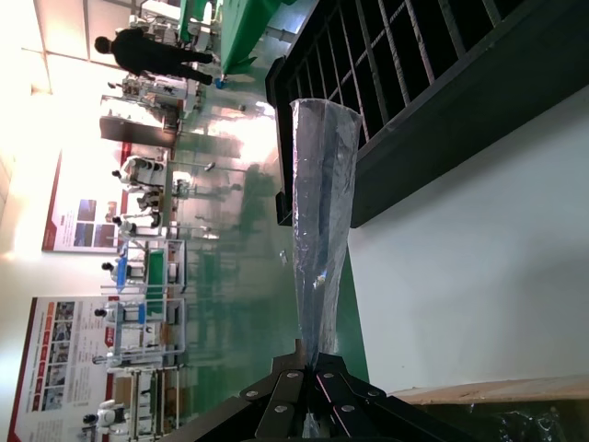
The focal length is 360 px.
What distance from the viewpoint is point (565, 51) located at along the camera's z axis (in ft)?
0.973

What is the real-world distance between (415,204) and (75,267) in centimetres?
705.3

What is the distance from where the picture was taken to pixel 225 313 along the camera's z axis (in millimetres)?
4120

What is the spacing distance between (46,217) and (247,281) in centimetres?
485.1

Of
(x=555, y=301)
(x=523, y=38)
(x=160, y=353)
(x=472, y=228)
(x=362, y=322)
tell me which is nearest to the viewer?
(x=523, y=38)

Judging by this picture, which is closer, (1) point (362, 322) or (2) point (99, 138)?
(1) point (362, 322)

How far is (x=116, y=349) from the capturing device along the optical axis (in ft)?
18.604

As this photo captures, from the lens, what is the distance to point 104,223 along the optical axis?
6.642m

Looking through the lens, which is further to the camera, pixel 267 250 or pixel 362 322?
pixel 267 250

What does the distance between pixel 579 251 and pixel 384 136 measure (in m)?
0.229

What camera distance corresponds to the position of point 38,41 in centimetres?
601.4

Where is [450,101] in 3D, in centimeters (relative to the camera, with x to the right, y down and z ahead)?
(15.3, -11.4, 34.7)

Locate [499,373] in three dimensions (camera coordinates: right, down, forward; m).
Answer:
(0.243, 0.181, 0.419)

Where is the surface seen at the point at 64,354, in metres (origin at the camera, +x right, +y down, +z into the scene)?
(-3.742, 2.220, 5.886)

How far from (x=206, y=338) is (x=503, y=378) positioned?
15.550 ft

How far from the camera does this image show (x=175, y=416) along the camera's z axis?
17.909 feet

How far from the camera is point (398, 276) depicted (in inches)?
23.03

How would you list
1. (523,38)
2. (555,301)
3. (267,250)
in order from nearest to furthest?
(523,38) → (555,301) → (267,250)

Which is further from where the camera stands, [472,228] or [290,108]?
[290,108]

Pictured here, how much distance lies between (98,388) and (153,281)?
1.992 metres

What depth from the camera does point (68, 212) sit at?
21.345 ft

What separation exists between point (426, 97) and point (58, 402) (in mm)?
7247

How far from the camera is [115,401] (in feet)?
18.456
